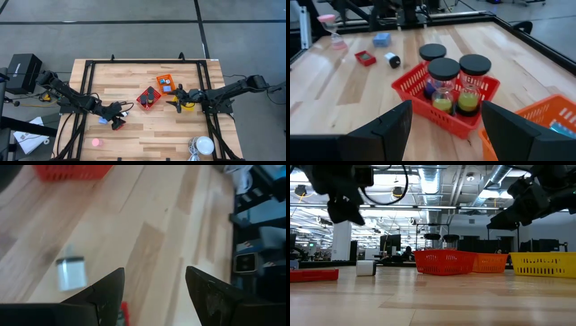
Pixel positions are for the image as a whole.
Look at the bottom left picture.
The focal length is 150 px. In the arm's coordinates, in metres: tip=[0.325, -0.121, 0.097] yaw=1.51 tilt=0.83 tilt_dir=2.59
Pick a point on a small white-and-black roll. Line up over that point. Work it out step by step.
Small white-and-black roll: pixel (71, 272)
Spot straight below the gripper: (115, 285)
Error right in the picture ~ -0.058 m
Error up in the picture ~ 0.008 m
Picture right, in the arm's axes = (cos(yaw), sin(yaw)) = (cos(1.51), sin(1.51)) = (0.061, 0.998)
Picture up, in the arm's axes = (-sin(yaw), cos(yaw)) = (-0.998, 0.061)
Move = error right * picture right + error up * picture up = -0.058 * (0.061, 0.998) + 0.008 * (-0.998, 0.061) = (-0.012, -0.057) m
New position = tip + move = (0.325, -0.121) + (-0.012, -0.057) = (0.313, -0.178) m
Length of the move = sqrt((-0.012)**2 + (-0.057)**2) = 0.058 m
Already lined up (within 0.02 m)? 0.058 >= 0.02, so no
